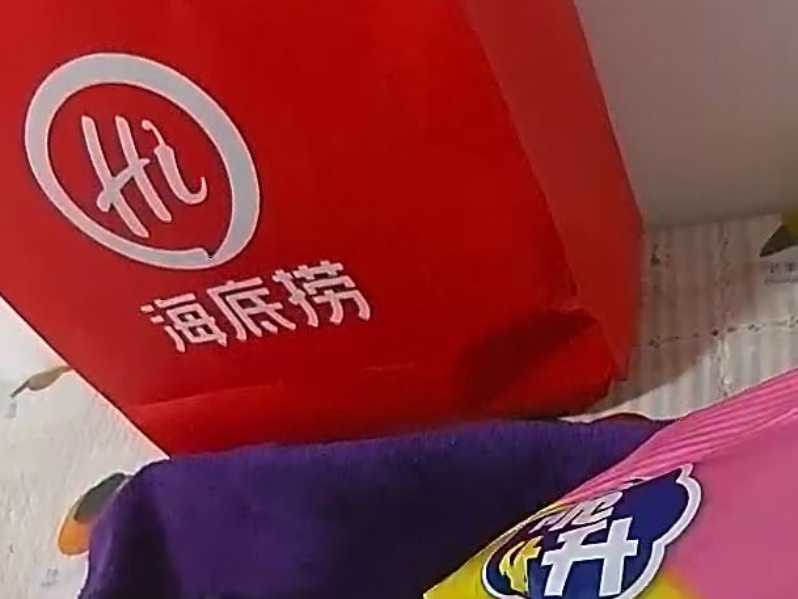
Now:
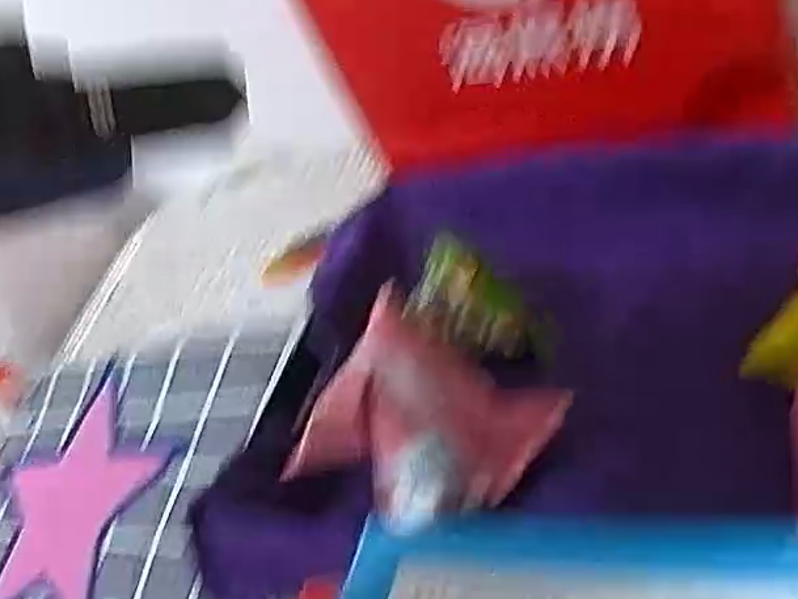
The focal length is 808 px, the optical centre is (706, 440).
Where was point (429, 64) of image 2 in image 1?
[141, 326]
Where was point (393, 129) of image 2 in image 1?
[128, 398]
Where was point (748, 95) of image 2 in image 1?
[540, 349]
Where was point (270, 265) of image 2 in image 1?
[63, 526]
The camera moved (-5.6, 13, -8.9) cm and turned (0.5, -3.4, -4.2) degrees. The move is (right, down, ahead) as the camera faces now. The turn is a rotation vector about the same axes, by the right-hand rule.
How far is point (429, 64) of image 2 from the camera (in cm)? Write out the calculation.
Match in image 1: (141, 326)
Lens distortion: too large to triangulate
Depth ≈ 34.1 cm
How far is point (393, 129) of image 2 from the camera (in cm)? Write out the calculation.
Match in image 1: (128, 398)
Lens distortion: too large to triangulate
Depth ≈ 37.4 cm
